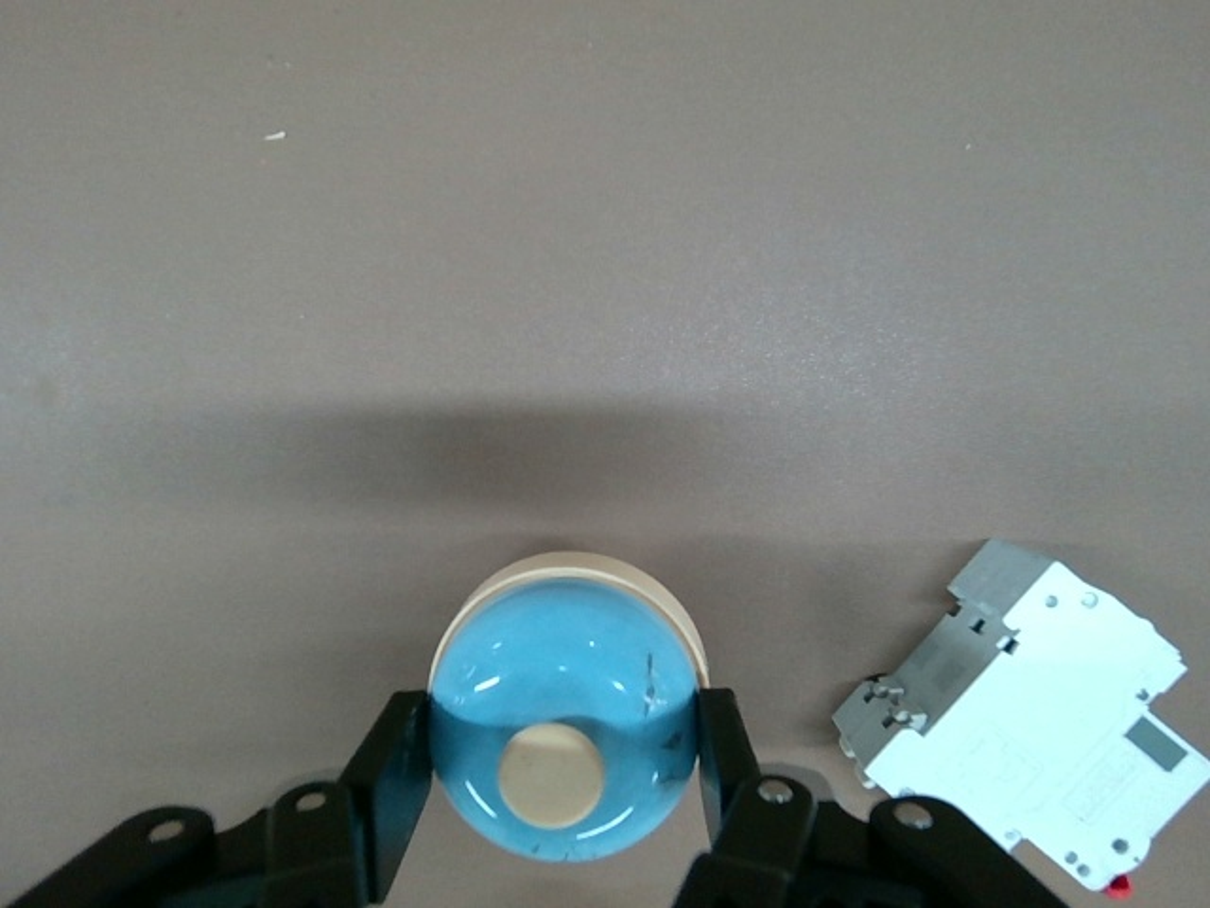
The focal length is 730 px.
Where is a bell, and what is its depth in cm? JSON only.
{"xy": [570, 727], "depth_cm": 13.3}
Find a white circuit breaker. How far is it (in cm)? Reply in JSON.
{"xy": [1021, 727], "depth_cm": 18.3}
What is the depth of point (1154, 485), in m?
0.210
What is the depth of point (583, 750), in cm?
13.2
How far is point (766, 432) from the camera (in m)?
0.215
